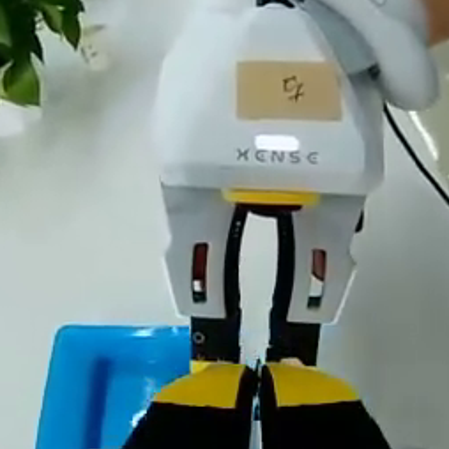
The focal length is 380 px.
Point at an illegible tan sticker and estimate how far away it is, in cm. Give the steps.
Position in the image: (274, 89)
Edge pixels: (237, 90), (338, 90)
Size in pixels = 338 - 237 = 101 px
Physical size ≈ 2.5 cm
Distance from the camera = focal length × physical size / size in pixels = 380 × 2.5 / 101 = 9.4 cm
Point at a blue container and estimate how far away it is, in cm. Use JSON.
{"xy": [110, 370], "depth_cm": 26.5}
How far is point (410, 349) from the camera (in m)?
0.257
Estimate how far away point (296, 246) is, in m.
0.156
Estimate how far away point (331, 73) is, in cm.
8.9
